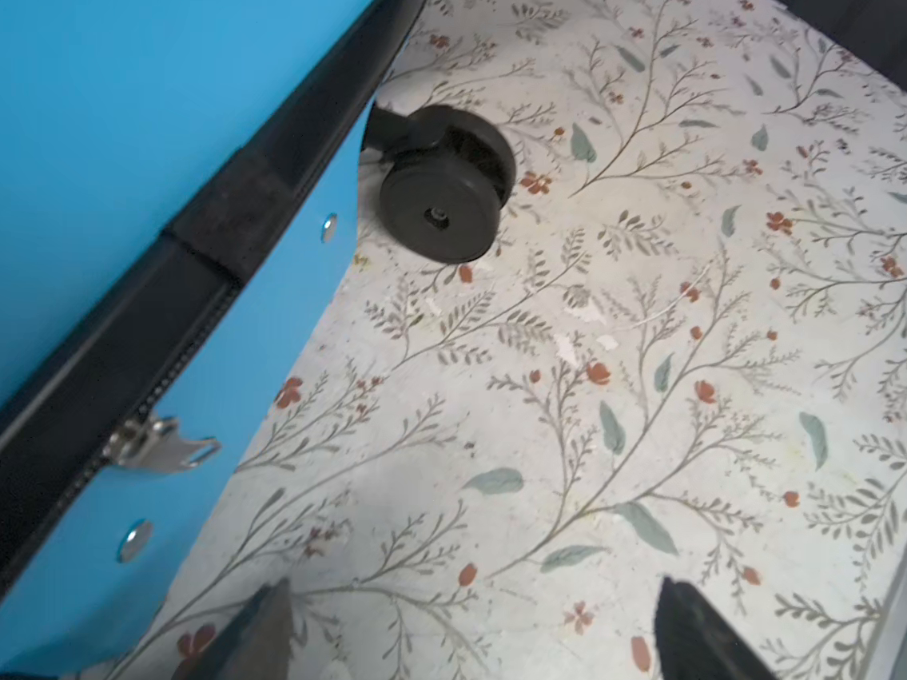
Set the gripper width for the caster seen at column 447, row 188: how wide is it? 6.5cm
How far is the caster seen at column 447, row 188 from me, looking through this camera? 24.0cm
